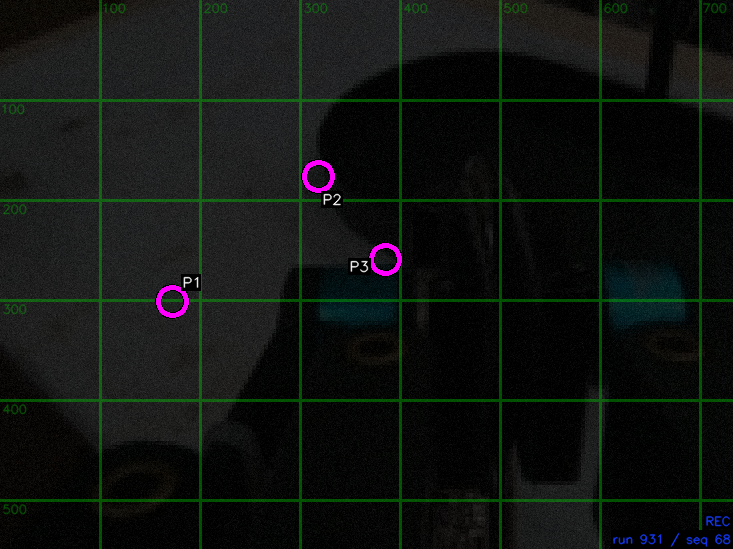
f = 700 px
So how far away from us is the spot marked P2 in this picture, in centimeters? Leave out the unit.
39.9
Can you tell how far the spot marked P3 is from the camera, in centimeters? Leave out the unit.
33.8
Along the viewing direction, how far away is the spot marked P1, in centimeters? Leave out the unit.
34.2
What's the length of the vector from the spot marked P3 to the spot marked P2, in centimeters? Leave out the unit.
8.6
